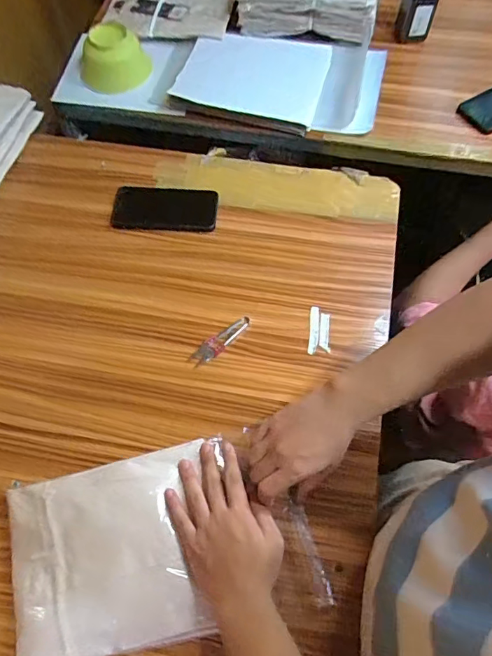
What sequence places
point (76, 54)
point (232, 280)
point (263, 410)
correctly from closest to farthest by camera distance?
1. point (263, 410)
2. point (232, 280)
3. point (76, 54)

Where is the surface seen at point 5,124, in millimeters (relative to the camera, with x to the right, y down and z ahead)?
(-398, -329, 802)

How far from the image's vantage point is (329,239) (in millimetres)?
756

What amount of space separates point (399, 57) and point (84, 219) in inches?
26.53

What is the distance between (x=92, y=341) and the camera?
2.175ft

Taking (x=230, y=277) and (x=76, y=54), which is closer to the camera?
(x=230, y=277)

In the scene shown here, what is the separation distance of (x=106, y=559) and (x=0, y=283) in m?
0.445

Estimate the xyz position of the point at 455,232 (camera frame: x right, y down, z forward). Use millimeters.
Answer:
(422, -187, 984)

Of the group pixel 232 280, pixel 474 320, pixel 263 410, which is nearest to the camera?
pixel 474 320

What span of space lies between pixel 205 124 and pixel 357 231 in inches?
13.44

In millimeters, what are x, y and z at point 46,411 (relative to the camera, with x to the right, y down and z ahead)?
(-268, 114, 612)

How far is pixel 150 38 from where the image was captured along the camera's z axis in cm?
96.2

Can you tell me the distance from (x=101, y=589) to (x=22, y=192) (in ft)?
2.082

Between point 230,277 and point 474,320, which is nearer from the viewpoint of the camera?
point 474,320

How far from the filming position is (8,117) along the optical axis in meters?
0.806

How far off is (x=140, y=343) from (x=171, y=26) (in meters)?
0.666

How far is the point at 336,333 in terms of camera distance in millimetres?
669

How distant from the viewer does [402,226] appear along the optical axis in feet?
3.244

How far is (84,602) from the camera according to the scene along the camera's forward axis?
46.8 centimetres

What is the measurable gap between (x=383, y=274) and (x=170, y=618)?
1.782ft

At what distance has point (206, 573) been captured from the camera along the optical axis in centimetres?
47.5

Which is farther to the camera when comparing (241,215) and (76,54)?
(76,54)

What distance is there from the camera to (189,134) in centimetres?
89.5
